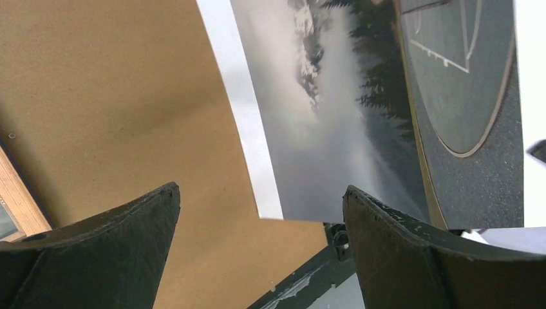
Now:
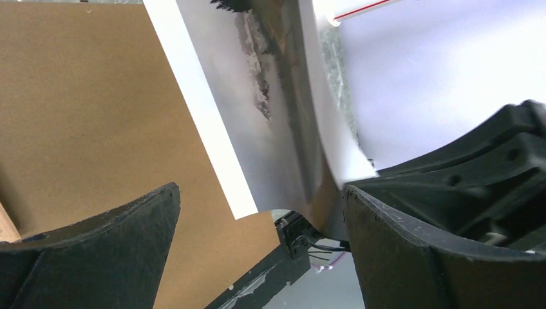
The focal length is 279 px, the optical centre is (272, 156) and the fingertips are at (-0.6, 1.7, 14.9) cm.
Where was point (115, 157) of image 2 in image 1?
[155, 152]
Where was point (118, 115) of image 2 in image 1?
[158, 106]
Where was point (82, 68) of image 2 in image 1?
[120, 53]
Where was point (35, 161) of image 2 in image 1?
[73, 157]
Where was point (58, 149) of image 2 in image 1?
[97, 144]
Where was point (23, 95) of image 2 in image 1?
[59, 86]
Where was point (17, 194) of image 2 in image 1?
[56, 192]
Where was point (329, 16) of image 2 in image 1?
out of view
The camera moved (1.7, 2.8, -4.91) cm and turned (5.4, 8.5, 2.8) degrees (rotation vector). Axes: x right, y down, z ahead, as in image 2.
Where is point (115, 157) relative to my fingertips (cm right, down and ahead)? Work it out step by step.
In image 1: (155, 152)
Lens distortion: small
Without the rotation = (155, 152) rotated by (-5.4, -8.5, -2.8) degrees = (103, 186)
Disparity in y = 186 - 157 = 29 px
Pixels from centre = 186 - 156 = 30 px
Depth = (focal length · move down - pixels from centre · move ahead) / disparity = (279 · 2.8 - 30 · (-4.91)) / 29 = (781.2 - (-147.3)) / 29 = 928.5 / 29 = 32.0 cm
Right of the camera ≈ -18.2 cm
Down from the camera ≈ 0.1 cm
From the fingertips = (right, down, depth) - fingertips = (-18.2, 0.1, 32.0) - (-0.6, 1.7, 14.9) = (-17.6, -1.6, 17.1) cm
Between the fingers? no
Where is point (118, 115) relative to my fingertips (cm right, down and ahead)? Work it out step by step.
In image 1: (158, 106)
Lens distortion: small
Without the rotation = (158, 106) rotated by (-5.4, -8.5, -2.8) degrees = (106, 137)
Disparity in y = 137 - 115 = 22 px
Pixels from centre = 137 - 156 = -19 px
Depth = (focal length · move down - pixels from centre · move ahead) / disparity = (279 · 2.8 - (-19) · (-4.91)) / 22 = (781.2 - 93.29) / 22 = 687.91 / 22 = 31.3 cm
Right of the camera ≈ -17.5 cm
Down from the camera ≈ -4.6 cm
From the fingertips = (right, down, depth) - fingertips = (-17.5, -4.6, 31.3) - (-0.6, 1.7, 14.9) = (-16.9, -6.3, 16.4) cm
Between the fingers? no
